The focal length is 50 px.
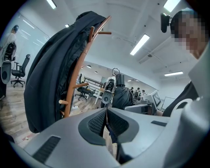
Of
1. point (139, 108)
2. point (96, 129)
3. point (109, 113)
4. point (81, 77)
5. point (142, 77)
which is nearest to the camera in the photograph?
point (96, 129)

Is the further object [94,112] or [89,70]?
[89,70]

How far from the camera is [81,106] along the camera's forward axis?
65.01 inches

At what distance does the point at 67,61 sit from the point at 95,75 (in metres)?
4.257

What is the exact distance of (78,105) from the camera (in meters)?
1.668

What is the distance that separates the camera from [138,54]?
8.346 feet

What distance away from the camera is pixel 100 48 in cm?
309.0

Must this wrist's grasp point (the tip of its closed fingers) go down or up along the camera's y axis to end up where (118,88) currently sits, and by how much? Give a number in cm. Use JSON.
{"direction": "up", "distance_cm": 3.4}

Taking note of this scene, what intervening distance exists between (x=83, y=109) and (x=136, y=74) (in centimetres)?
368.2

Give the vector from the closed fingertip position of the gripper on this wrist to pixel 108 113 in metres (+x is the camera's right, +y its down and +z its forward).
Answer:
(-0.003, 0.009, -0.015)

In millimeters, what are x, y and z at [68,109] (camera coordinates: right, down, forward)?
(-231, 160, 249)

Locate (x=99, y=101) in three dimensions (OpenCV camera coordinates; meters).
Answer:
(-0.366, 1.048, 2.778)

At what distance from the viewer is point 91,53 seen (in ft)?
10.578

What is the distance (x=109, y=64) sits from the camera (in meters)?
3.216

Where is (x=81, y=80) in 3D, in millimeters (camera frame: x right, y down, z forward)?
(-1161, -134, 2292)

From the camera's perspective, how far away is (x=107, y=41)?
2534mm

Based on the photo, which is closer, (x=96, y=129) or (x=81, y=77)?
(x=96, y=129)

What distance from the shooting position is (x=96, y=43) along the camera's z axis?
2929mm

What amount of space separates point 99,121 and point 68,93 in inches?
10.25

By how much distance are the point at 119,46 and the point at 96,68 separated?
2527mm

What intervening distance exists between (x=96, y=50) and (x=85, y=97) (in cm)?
323.4

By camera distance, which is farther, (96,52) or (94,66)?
(94,66)

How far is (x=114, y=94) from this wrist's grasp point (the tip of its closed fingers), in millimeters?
76

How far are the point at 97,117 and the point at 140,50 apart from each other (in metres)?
3.485

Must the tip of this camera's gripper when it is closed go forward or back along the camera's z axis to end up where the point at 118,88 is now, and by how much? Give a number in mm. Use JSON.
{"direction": "forward", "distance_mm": 73}

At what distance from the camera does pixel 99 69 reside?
425.6 cm

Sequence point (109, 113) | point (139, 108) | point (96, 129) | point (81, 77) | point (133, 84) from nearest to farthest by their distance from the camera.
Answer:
point (96, 129) → point (109, 113) → point (139, 108) → point (81, 77) → point (133, 84)
